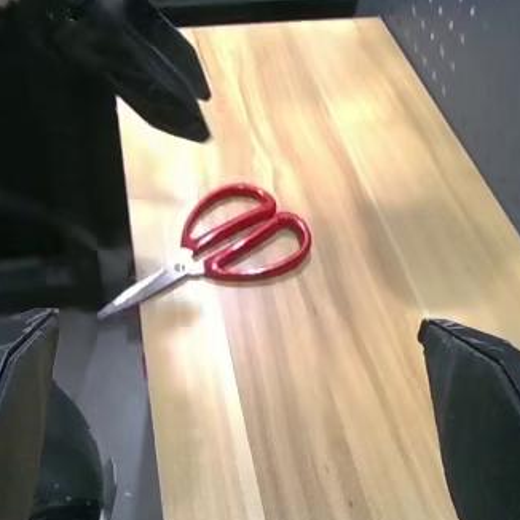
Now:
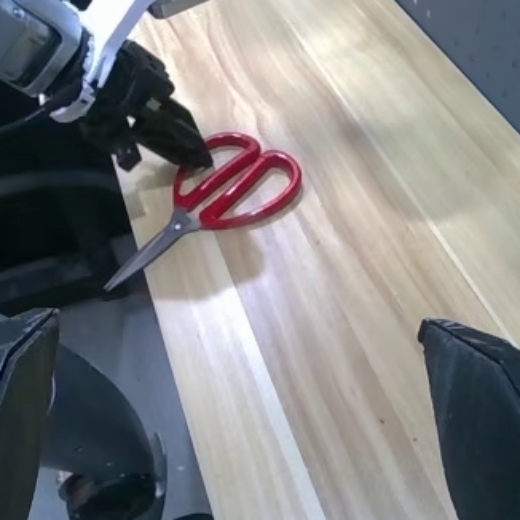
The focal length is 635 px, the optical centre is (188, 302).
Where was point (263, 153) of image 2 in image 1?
[278, 213]
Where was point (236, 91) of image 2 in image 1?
[258, 143]
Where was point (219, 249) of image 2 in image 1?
[218, 299]
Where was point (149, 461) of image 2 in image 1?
[98, 487]
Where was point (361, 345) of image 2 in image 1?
[341, 423]
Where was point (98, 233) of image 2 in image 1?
[88, 245]
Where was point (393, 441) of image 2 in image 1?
out of view
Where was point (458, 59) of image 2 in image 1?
[476, 156]
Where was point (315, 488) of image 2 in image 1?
out of view
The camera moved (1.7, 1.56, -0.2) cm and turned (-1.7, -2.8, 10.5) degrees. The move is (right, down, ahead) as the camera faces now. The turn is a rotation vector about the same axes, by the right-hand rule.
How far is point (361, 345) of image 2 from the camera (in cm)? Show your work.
Same point in image 1: (341, 423)
Lens distortion: small
Corrected for the turn = (341, 423) rotated by (1.7, 2.8, -10.5) degrees = (391, 372)
Disparity in x = 391 - 361 = 30 px
Pixels from centre = 391 - 188 = 203 px
Depth = (focal length · move right - pixels from centre · move ahead) / disparity = (635 · 1.7 - 203 · (-0.2)) / 30 = (1079.5 - (-40.6)) / 30 = 1120.1 / 30 = 37.3 cm
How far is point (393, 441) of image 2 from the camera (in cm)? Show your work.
Same point in image 1: out of view, so can't triangulate
Depth ≈ 33.2 cm
